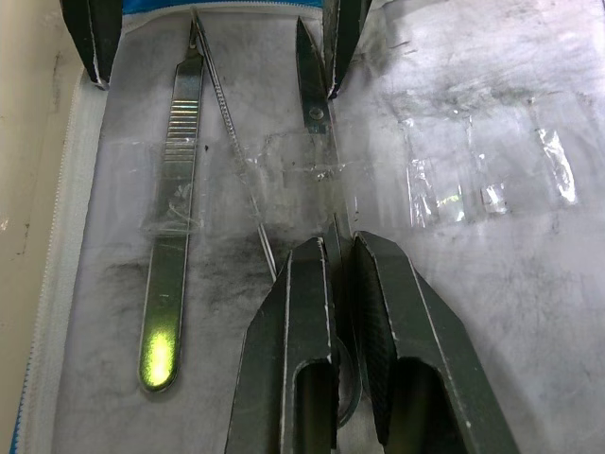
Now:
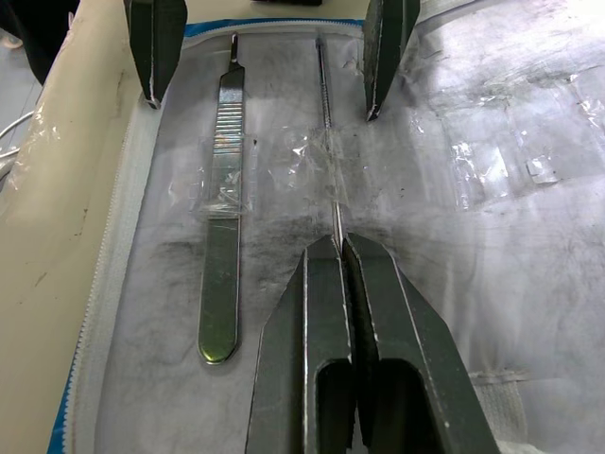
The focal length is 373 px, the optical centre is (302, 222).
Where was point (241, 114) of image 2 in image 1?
[196, 115]
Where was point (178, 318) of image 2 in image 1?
[129, 346]
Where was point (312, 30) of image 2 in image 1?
[270, 10]
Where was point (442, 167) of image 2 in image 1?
[399, 184]
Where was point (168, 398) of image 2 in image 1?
[122, 428]
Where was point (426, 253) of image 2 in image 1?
hidden
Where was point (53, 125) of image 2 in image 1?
out of view
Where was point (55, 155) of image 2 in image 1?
out of view
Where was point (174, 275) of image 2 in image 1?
[124, 301]
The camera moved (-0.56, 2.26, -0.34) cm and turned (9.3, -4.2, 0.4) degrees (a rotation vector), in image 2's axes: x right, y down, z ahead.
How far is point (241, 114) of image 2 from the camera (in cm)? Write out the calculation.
In image 1: (196, 115)
Lens distortion: small
Corrected for the turn = (196, 115) rotated by (-9.3, 4.2, -0.4) degrees = (227, 180)
Shift in y = 180 − 114 = 66 px
Pixels from centre = 180 − 222 = -42 px
Depth = (focal length × move down − pixels from centre × move ahead) / shift = (373 × 2.26 − (-42) × (-0.34)) / 66 = (842.98 − 14.28) / 66 = 828.7 / 66 = 12.6 cm
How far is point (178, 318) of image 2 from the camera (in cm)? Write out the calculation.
In image 1: (129, 346)
Lens distortion: small
Corrected for the turn = (129, 346) rotated by (-9.3, 4.2, -0.4) degrees = (152, 414)
Shift in y = 414 − 318 = 96 px
Pixels from centre = 414 − 222 = 192 px
Depth = (focal length × move down − pixels from centre × move ahead) / shift = (373 × 2.26 − 192 × (-0.34)) / 96 = (842.98 − (-65.28)) / 96 = 908.26 / 96 = 9.5 cm
